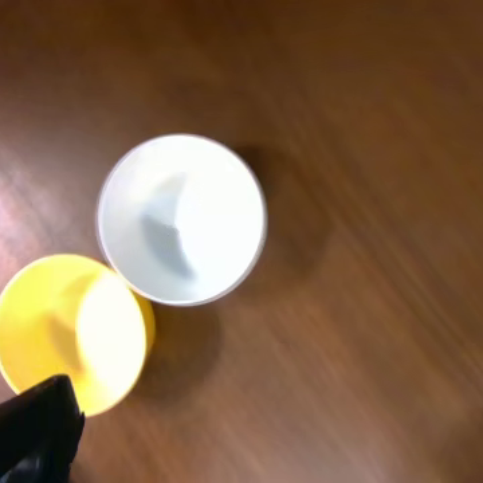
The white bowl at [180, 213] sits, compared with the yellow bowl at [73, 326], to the right in the photo.
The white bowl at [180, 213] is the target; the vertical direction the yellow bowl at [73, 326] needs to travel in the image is up.
